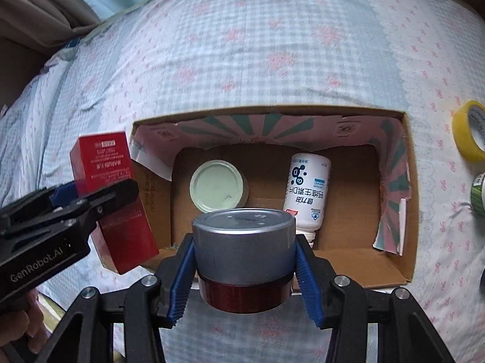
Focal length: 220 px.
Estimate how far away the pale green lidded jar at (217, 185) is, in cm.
27.7
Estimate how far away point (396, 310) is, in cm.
5.1
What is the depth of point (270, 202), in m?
0.28
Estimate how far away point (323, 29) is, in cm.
27.9
